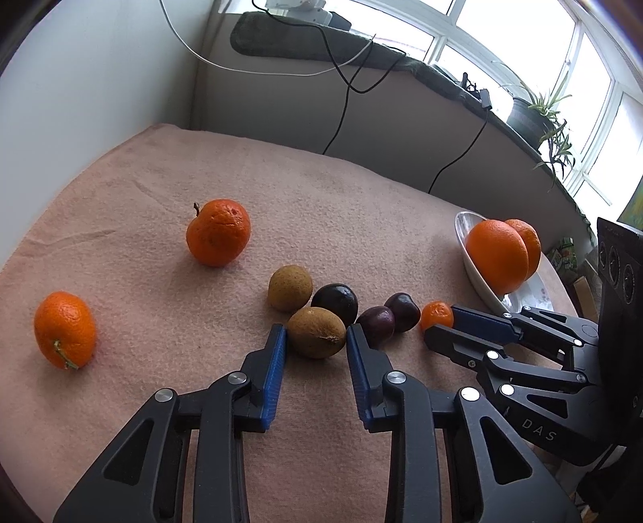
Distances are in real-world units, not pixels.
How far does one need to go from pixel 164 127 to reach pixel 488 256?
0.402m

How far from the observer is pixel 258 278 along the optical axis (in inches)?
5.89

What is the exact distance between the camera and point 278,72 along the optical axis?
0.314 metres

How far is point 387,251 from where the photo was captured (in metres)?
0.204

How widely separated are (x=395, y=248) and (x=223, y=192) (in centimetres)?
15.7

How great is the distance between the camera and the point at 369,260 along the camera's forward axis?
0.626 ft

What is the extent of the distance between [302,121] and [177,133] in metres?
0.220

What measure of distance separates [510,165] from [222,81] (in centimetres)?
64.3

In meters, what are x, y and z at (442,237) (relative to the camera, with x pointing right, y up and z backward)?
(0.142, 0.034, -0.254)

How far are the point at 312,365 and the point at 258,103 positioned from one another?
42.0cm

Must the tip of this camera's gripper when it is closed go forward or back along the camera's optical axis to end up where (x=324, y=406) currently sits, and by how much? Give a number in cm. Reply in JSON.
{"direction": "back", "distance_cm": 2.4}

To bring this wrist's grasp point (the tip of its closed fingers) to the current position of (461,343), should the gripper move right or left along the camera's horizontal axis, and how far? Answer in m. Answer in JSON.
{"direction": "right", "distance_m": 0.087}

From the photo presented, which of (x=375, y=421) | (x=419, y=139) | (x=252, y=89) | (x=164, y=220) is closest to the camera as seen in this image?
(x=375, y=421)

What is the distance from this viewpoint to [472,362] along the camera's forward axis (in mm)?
114

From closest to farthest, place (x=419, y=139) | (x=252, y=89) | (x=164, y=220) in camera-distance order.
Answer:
(x=164, y=220)
(x=252, y=89)
(x=419, y=139)

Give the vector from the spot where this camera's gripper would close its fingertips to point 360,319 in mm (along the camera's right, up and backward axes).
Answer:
(25, 5, -7)

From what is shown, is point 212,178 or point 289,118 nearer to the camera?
point 212,178

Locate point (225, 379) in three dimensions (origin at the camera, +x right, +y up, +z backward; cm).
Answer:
(-3.2, -3.9, -7.6)

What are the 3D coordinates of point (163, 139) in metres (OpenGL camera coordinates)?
(-0.182, 0.153, -0.223)

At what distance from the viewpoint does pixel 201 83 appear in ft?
1.033

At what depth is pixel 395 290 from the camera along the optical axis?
178 millimetres

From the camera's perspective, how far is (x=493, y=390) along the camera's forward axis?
0.087m

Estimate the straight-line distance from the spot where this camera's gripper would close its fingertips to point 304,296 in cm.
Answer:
2.1

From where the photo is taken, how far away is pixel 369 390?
0.074 m

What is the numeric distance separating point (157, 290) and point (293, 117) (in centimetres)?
37.6

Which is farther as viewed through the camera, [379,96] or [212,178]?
[379,96]

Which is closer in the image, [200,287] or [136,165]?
[200,287]
